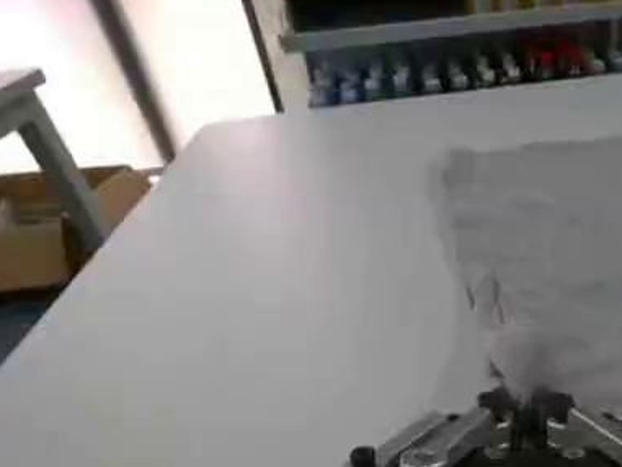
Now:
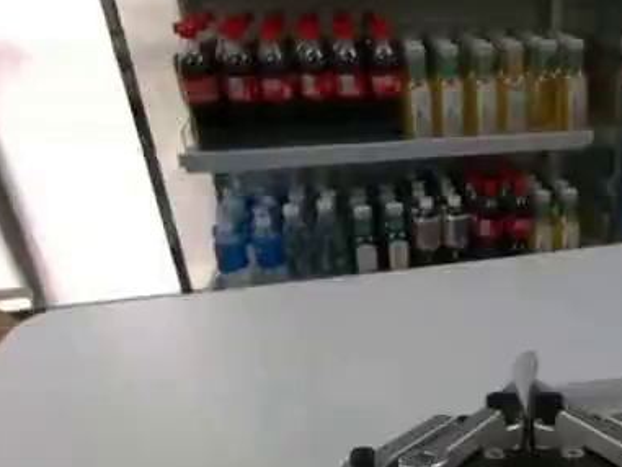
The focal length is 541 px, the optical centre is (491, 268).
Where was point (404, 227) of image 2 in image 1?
hidden
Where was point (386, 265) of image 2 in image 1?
hidden
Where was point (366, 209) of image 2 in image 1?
[436, 82]
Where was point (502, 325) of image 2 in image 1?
[508, 122]
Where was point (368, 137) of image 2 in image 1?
[434, 14]
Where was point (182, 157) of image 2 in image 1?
[281, 39]
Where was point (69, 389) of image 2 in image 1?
[238, 155]
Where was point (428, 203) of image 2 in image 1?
[490, 75]
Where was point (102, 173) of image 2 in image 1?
[215, 64]
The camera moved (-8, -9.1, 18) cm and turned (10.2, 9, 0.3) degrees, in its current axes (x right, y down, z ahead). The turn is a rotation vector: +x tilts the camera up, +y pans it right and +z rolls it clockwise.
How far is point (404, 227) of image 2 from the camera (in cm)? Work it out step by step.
Match in image 1: hidden, so can't triangulate
Depth by eye: about 124.8 cm
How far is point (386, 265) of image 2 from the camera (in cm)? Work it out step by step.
Match in image 1: hidden, so can't triangulate
Depth by eye: about 128.2 cm
